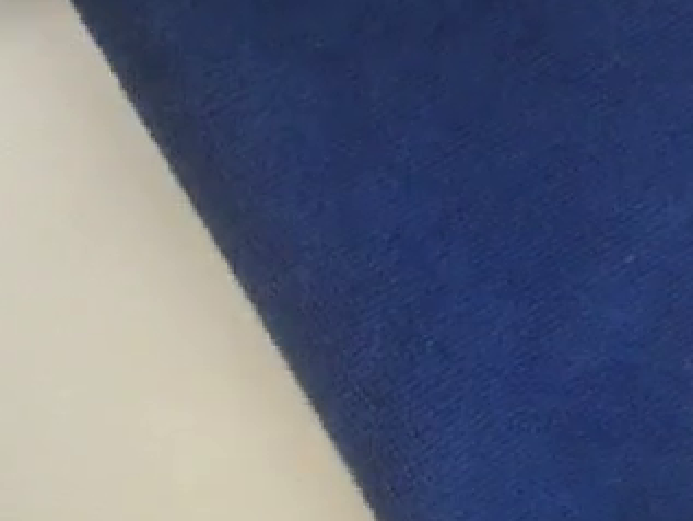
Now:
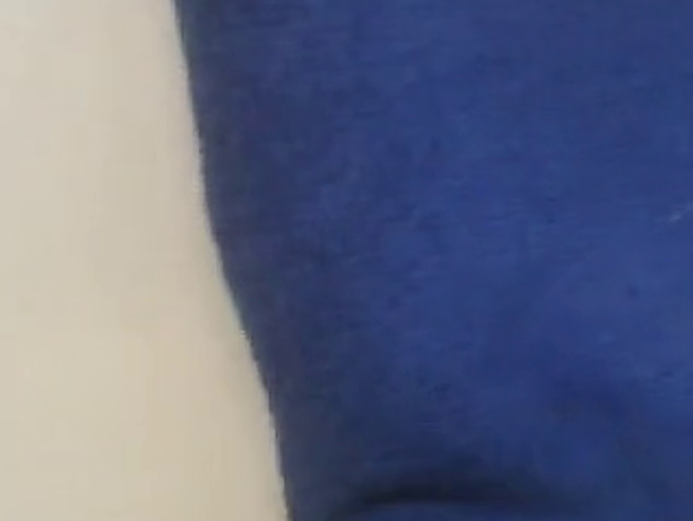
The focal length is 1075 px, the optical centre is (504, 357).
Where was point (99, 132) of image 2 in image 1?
[215, 392]
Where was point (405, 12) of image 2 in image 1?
[371, 237]
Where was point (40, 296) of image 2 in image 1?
[218, 506]
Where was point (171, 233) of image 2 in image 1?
[280, 436]
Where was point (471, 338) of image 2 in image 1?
[496, 427]
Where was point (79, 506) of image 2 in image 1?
out of view
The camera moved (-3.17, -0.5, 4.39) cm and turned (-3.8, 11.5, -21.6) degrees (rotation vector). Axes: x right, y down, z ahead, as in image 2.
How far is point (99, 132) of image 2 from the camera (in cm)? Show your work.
Same point in image 1: (215, 392)
Lens distortion: small
With the camera's turn undone = (215, 392) rotated by (3.8, -11.5, 21.6) degrees = (-7, 162)
Shift in x = -7 - 99 = -106 px
Pixels from centre = -7 - 504 = -511 px
Depth = (focal length * move right - pixels from centre * move ahead) / shift = (1075 * (-3.17) - (-511) * 4.39) / (-106) = (-3407.75 - (-2243.29)) / (-106) = -1164.46 / (-106) = 11.0 cm
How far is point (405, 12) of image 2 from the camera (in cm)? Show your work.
Same point in image 1: (371, 237)
Lens distortion: small
With the camera's turn undone = (371, 237) rotated by (3.8, -11.5, 21.6) degrees = (217, 74)
Shift in x = 217 - 405 = -188 px
Pixels from centre = 217 - 504 = -287 px
Depth = (focal length * move right - pixels from centre * move ahead) / shift = (1075 * (-3.17) - (-287) * 4.39) / (-188) = (-3407.75 - (-1259.93)) / (-188) = -2147.82 / (-188) = 11.4 cm
